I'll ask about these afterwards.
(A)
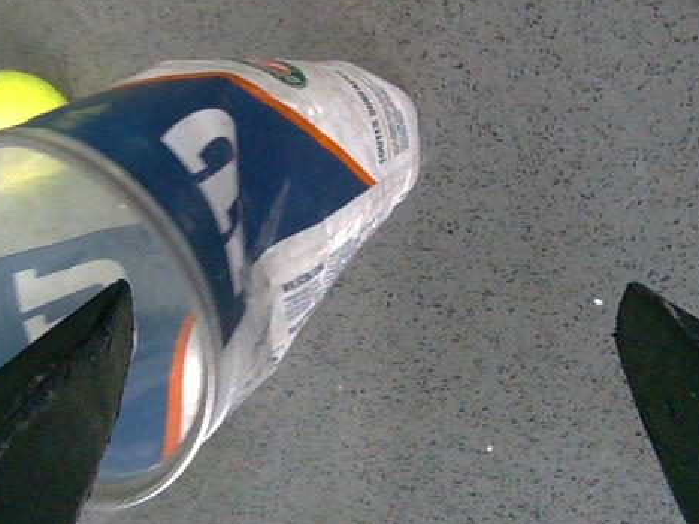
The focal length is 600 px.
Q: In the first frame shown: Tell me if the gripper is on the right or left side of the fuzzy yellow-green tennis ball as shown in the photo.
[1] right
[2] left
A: 1
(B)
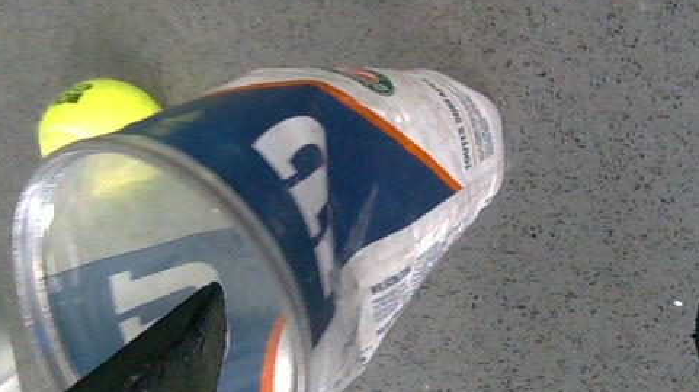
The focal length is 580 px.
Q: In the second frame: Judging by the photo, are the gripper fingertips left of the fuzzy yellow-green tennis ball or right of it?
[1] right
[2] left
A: 1
